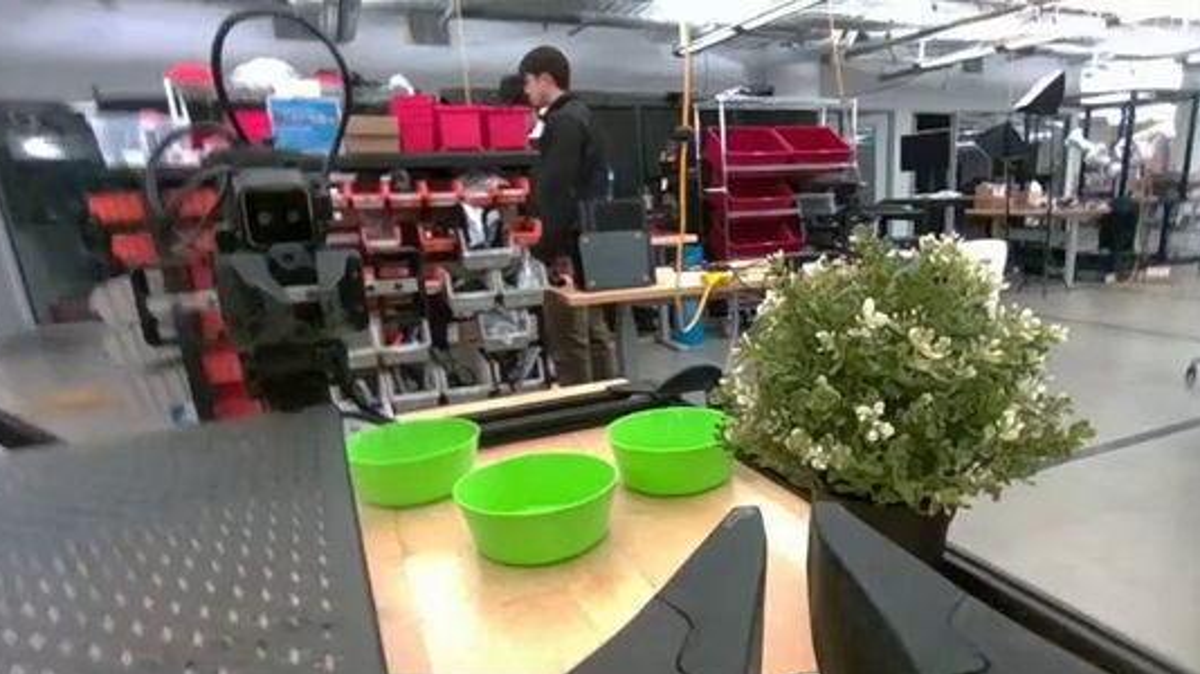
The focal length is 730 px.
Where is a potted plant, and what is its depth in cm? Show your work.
Location: (891, 403)
Edges: (764, 299), (1044, 461)
Size in pixels = sqrt((1044 - 764)^2 + (461 - 299)^2) = 323 px
Actual size ≈ 16.4 cm
Distance = focal length * actual size / size in pixels = 730 * 16.4 / 323 = 37.1 cm
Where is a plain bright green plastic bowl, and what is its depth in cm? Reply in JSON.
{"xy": [396, 472], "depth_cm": 59.6}
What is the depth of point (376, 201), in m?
2.230
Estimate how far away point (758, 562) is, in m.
0.084
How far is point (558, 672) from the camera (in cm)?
39.1
